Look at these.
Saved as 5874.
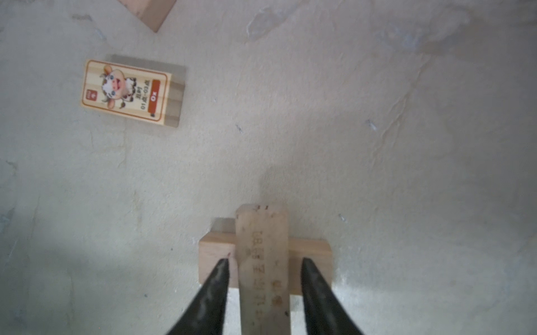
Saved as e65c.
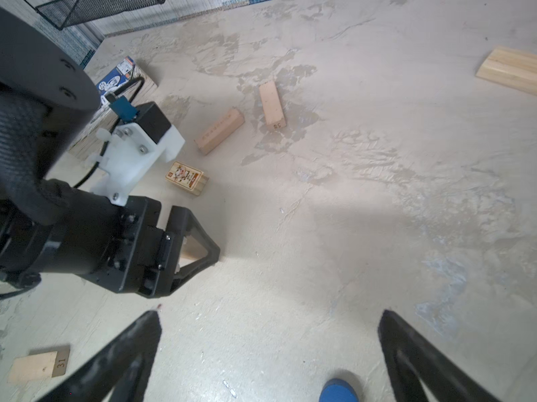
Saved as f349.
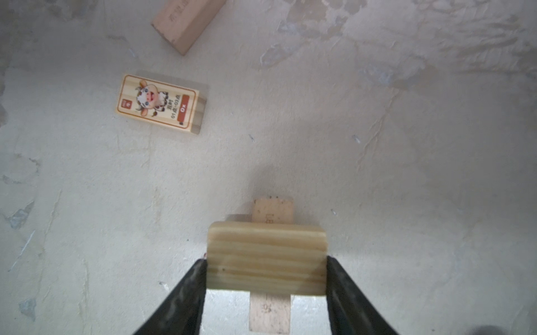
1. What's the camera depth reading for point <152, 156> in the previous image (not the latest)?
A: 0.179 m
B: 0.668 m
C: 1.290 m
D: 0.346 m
A
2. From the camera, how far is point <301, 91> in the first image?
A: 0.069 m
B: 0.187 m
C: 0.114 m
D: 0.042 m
C
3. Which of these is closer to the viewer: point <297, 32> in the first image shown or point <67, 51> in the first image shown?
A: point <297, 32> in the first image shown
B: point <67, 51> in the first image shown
A
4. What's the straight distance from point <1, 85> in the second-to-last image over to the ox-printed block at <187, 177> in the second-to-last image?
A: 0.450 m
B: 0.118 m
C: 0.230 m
C
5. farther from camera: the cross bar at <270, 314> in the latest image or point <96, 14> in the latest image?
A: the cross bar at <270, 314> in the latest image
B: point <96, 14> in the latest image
B
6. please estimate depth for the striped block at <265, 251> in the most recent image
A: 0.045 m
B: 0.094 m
B
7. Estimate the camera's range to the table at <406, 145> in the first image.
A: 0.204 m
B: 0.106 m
B
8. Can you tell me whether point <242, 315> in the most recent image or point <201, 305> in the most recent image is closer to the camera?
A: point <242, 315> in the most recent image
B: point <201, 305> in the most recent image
B
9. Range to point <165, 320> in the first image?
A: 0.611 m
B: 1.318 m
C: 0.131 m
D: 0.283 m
C
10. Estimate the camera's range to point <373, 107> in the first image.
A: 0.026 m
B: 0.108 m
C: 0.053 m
B
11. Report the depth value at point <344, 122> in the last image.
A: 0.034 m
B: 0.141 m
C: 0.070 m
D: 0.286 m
B
